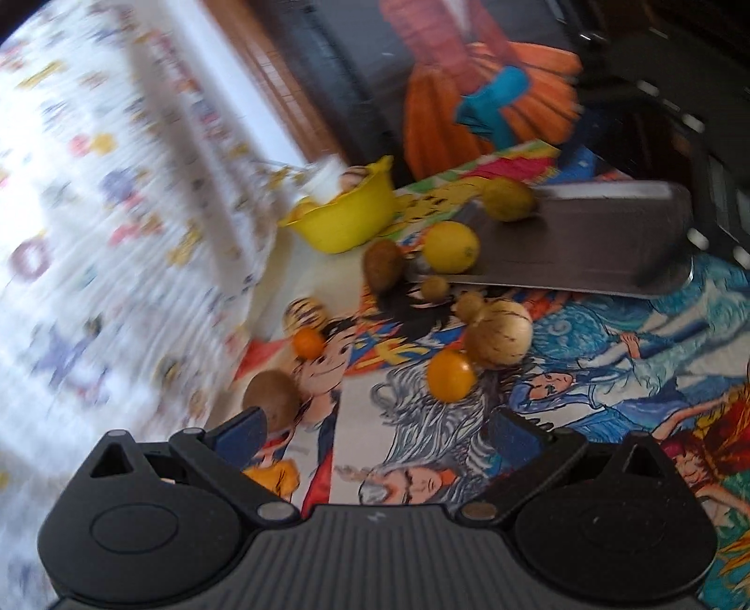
The grey metal tray @ (586, 240) stays put; if you carried the yellow bowl @ (347, 221) there, would you move it right or left across the image?
a. right
b. left
a.
Is the grey metal tray @ (586, 240) sitting left or right of the small orange @ (308, 341) in the photo?
a. left
b. right
b.
Where the lemon @ (451, 247) currently is, that's where the pale round melon @ (499, 334) should go; what's the move in the camera's left/right, up/down and forward/back directions?
a. left by 3 millimetres, down by 82 millimetres and forward by 123 millimetres
b. left by 3 millimetres, up by 82 millimetres and forward by 123 millimetres
b.
What vertical direction in the picture is the brown kiwi from the yellow bowl @ (347, 221), up or down?
a. up
b. down
b.
Toward the brown kiwi: must the lemon shift left or right in the frame?
a. left
b. right
a.
Which way must the brown kiwi move to reach the yellow-green fruit @ (509, 200), left or right?
a. left
b. right
b.
in the picture, is the lemon down or up relative to the small orange @ (308, 341)?
a. down
b. up
b.
